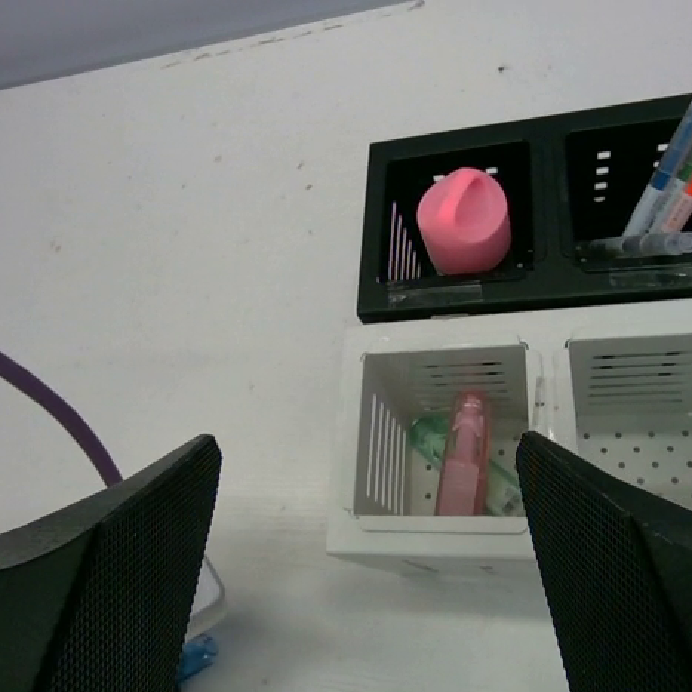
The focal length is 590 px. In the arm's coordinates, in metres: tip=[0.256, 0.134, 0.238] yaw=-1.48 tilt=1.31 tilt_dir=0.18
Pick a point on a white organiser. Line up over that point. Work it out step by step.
White organiser: pixel (679, 396)
Where the gripper would land: (487, 541)
Gap right in the picture ≈ 0.110 m
Gap up in the picture ≈ 0.061 m
Picture right, in the arm's axes = (cos(yaw), sin(yaw)) = (cos(-1.48), sin(-1.48)) = (0.091, -0.996)
Picture up, in the arm's axes = (-sin(yaw), cos(yaw)) = (0.996, 0.091)
Move = gap right · picture right + gap up · picture up = 0.110 · (0.091, -0.996) + 0.061 · (0.996, 0.091) = (0.071, -0.104) m
New position = tip + move = (0.256, 0.134) + (0.071, -0.104) = (0.327, 0.030) m
Distance to move = √(0.071² + (-0.104)²) = 0.126 m
Lined up before the move (within 0.02 m)? 0.126 ≥ 0.02, so no
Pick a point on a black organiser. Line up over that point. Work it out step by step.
Black organiser: pixel (574, 151)
Where the gripper would land: (487, 541)
Gap right in the picture ≈ 0.073 m
Gap up in the picture ≈ 0.176 m
Picture right, in the arm's axes = (cos(yaw), sin(yaw)) = (cos(-1.48), sin(-1.48)) = (0.091, -0.996)
Picture up, in the arm's axes = (-sin(yaw), cos(yaw)) = (0.996, 0.091)
Move = gap right · picture right + gap up · picture up = 0.073 · (0.091, -0.996) + 0.176 · (0.996, 0.091) = (0.182, -0.057) m
New position = tip + move = (0.256, 0.134) + (0.182, -0.057) = (0.438, 0.077) m
Distance to move = √(0.182² + (-0.057)²) = 0.191 m
Lined up before the move (within 0.02 m)? 0.191 ≥ 0.02, so no
